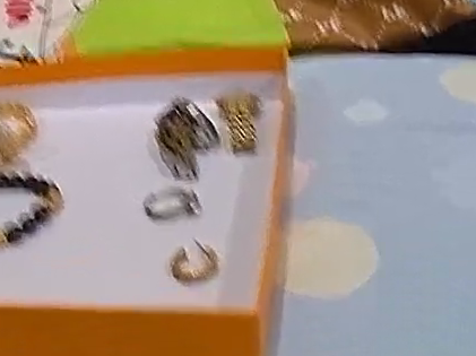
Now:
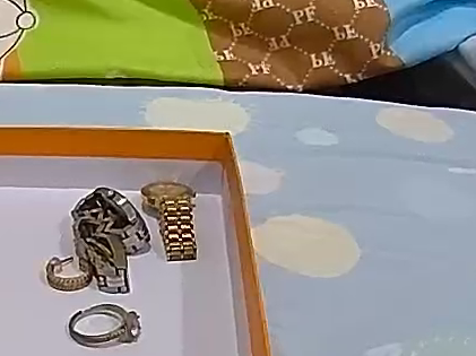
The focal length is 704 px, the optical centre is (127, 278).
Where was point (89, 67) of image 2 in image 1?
[148, 43]
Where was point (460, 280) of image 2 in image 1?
out of view
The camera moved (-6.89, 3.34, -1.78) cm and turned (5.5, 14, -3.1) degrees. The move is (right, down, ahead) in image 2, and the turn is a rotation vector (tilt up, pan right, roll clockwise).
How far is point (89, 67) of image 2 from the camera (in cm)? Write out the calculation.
In image 1: (148, 43)
Lens distortion: too large to triangulate
Estimated depth ≈ 51.3 cm
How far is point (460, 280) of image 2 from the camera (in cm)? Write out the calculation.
In image 1: out of view, so can't triangulate
Estimated depth ≈ 27.0 cm
